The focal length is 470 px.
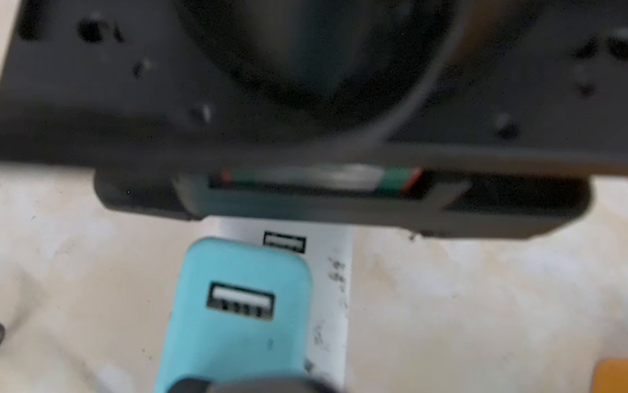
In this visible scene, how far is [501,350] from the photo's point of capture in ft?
0.582

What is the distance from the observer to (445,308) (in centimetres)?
17.7

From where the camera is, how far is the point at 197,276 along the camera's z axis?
8.8cm

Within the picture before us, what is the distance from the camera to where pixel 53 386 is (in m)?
0.130

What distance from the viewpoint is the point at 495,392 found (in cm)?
17.2

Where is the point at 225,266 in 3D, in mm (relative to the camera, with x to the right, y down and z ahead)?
(-18, 13, 90)

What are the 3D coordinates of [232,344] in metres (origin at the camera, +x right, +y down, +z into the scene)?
(-0.016, 0.026, 0.085)

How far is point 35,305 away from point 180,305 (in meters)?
0.082

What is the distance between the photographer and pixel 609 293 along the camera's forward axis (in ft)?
0.648

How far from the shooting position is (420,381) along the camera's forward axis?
165 millimetres

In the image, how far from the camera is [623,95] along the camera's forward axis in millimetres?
77

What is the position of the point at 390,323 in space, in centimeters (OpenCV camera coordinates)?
(2.4, 4.0, 16.9)

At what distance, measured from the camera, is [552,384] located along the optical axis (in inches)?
7.03
